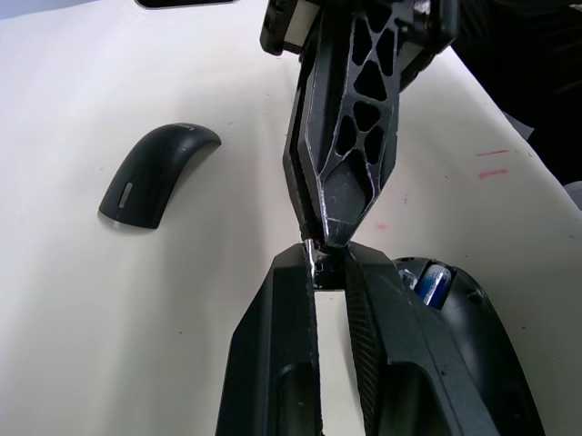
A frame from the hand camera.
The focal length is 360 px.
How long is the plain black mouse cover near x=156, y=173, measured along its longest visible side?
That's around 9.8 centimetres.
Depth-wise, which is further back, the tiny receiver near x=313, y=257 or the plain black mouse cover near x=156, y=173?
That would be the plain black mouse cover.
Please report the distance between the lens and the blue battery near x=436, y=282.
Somewhere near 17.7 centimetres.
